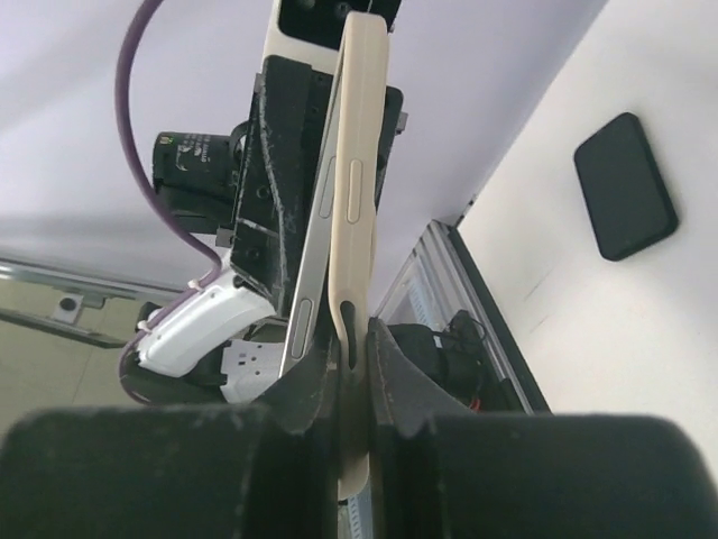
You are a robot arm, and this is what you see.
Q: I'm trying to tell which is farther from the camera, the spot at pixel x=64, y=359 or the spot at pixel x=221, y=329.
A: the spot at pixel x=64, y=359
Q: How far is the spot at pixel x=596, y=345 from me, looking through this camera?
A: 0.437 meters
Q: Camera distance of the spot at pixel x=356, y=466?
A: 0.115 meters
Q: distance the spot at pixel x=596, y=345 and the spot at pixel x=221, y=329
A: 0.366 meters
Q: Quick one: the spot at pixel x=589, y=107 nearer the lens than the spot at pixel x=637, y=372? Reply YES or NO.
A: NO
